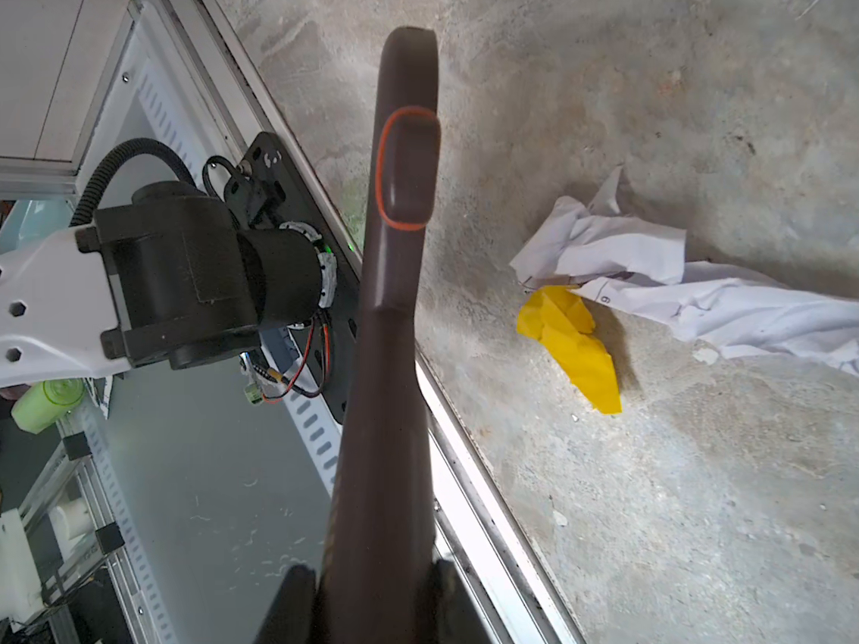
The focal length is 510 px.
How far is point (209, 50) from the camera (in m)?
0.408
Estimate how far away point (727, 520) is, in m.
0.227
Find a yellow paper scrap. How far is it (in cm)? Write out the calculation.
Position in the image: (553, 319)
Opposite edges: (530, 296), (616, 381)
Size in the image = sqrt((616 - 530)^2 + (381 - 296)^2) = 121 px
Actual size ≈ 5.4 cm
Depth = focal length * actual size / size in the image = 510 * 5.4 / 121 = 22.8 cm
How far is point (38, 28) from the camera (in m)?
0.471
